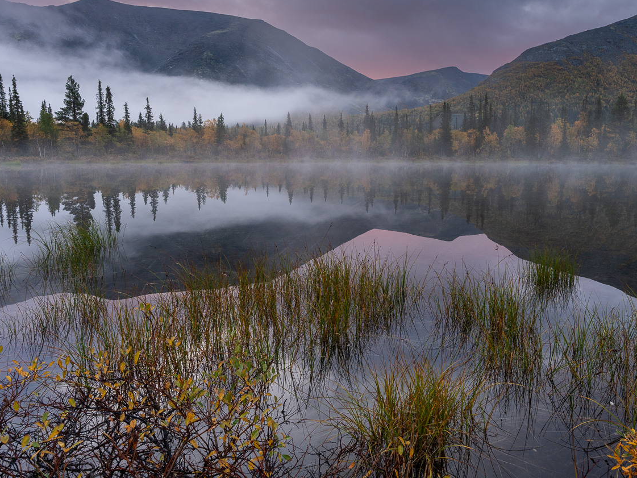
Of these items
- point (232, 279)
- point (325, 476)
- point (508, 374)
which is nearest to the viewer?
point (325, 476)

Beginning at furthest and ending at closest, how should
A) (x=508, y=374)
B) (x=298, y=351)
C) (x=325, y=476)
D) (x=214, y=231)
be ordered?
(x=214, y=231), (x=298, y=351), (x=508, y=374), (x=325, y=476)

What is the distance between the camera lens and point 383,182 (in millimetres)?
48374

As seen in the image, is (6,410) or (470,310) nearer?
(6,410)

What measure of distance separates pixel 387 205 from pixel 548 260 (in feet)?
59.5

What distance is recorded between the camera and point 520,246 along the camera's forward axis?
14.4m

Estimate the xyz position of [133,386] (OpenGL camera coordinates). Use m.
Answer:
(-1.61, -1.32, -4.15)

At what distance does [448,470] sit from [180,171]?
78450 mm

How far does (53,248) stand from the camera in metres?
13.7

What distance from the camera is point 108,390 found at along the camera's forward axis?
3998 mm

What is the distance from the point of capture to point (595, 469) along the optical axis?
374 cm

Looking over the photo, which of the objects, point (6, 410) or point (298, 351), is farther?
point (298, 351)

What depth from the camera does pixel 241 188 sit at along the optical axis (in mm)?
42420

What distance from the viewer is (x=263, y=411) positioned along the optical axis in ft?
11.6

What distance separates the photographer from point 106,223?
2031 centimetres

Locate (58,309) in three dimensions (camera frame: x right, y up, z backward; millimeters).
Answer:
(-4387, -1209, -8185)

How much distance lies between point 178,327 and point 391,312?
11.9 feet

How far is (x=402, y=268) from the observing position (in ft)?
36.5

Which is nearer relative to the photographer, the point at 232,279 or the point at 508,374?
the point at 508,374

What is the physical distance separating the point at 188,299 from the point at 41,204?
24097mm

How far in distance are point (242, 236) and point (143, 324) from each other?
36.1 ft

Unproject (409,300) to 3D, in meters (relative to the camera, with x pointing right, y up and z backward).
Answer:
(1.94, -1.27, -8.57)

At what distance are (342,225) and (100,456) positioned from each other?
17.8m
